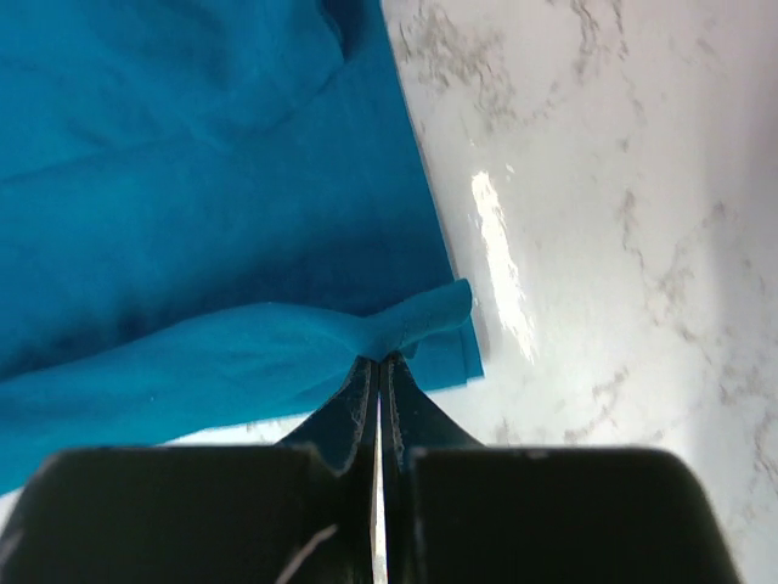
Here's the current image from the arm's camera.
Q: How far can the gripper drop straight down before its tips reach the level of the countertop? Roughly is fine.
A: 4 centimeters
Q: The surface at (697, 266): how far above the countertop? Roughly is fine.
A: 0 centimeters
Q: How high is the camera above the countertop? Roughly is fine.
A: 17 centimeters
